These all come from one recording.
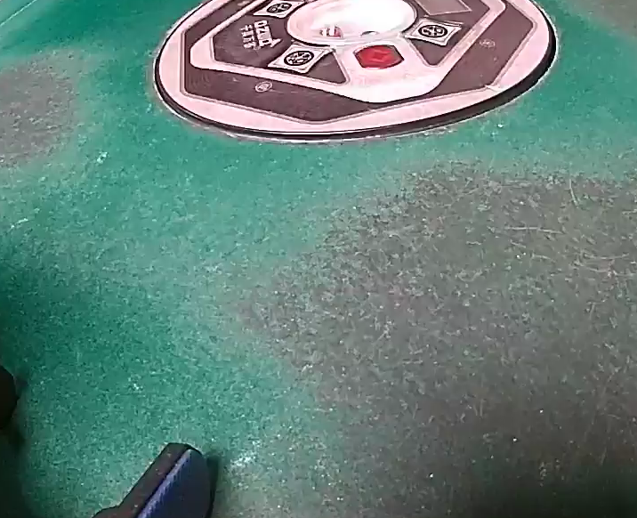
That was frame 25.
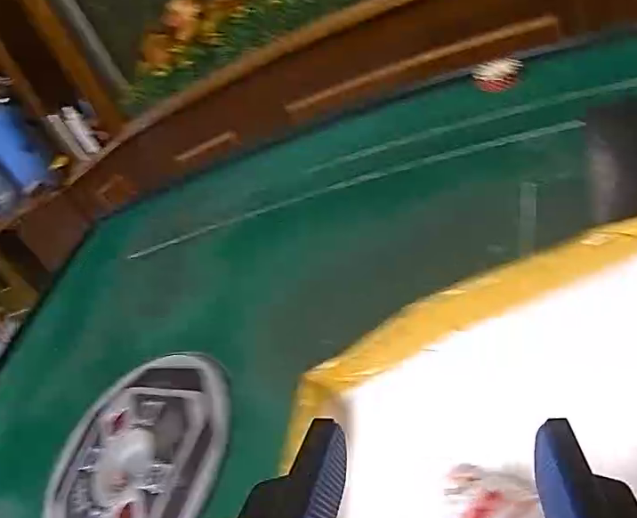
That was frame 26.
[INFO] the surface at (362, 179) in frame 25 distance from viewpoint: 6.9 inches.
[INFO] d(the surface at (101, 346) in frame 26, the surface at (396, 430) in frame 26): 14.3 inches.
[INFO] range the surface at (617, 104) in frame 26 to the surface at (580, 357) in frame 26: 9.4 inches.
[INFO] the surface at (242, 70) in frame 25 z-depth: 9.1 inches.
